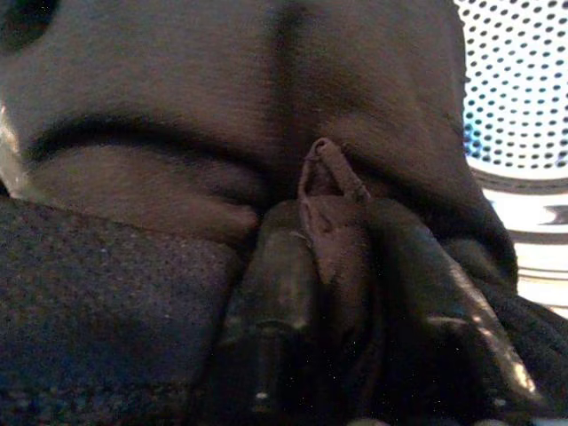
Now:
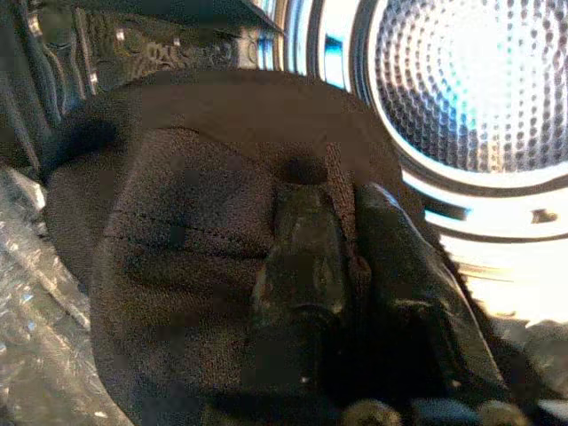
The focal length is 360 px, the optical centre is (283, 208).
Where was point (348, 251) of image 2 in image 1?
on the gripper
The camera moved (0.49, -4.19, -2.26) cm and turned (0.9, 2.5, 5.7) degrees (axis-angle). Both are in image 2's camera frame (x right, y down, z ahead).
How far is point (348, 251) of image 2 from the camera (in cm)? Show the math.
In image 1: it moves with the camera, so can't triangulate
Estimated depth ~ 6.6 cm
